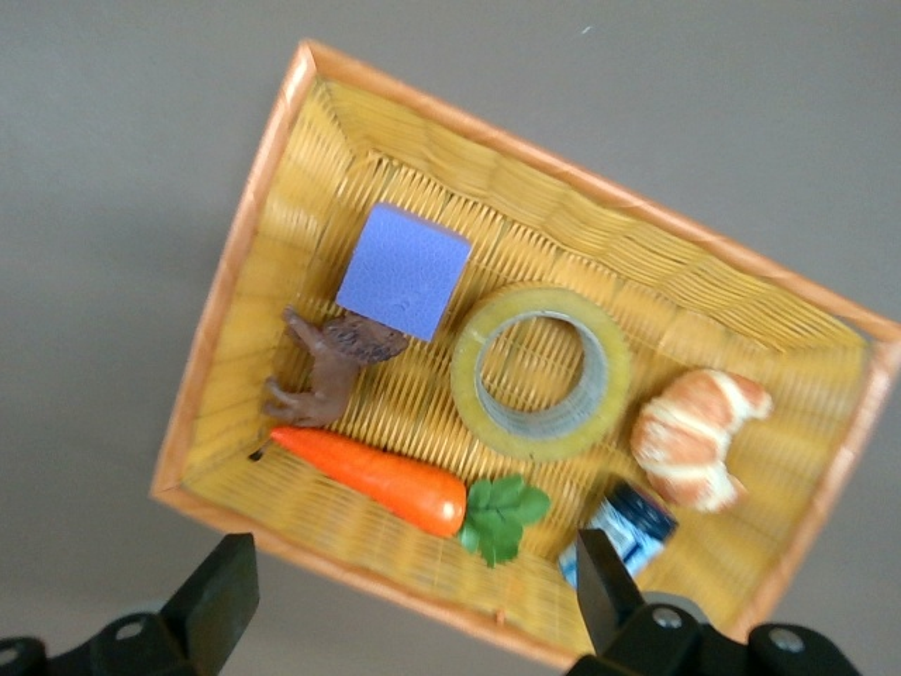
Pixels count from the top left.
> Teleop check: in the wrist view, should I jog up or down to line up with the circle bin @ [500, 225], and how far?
can't see any circle bin
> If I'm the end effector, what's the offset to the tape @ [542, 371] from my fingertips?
7.5 cm to the right, then 1.3 cm up, then 22.1 cm forward
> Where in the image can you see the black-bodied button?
no black-bodied button in view
